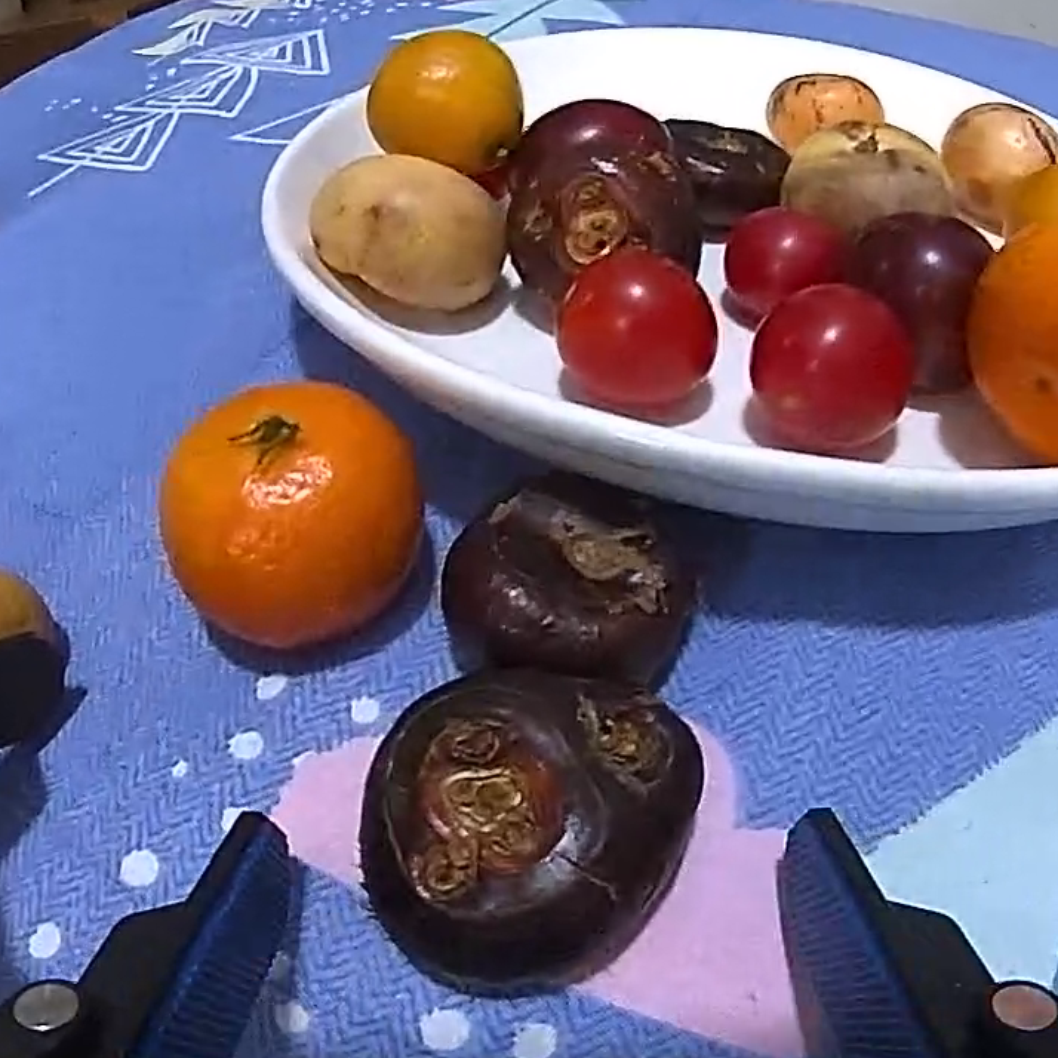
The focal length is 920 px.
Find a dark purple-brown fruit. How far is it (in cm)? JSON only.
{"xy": [531, 809], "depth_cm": 11.3}
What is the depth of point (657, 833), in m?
0.114
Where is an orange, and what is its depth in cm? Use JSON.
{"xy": [292, 495], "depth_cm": 13.2}
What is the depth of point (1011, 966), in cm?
11.4
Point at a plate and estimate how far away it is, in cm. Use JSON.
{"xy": [737, 474], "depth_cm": 12.9}
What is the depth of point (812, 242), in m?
0.186
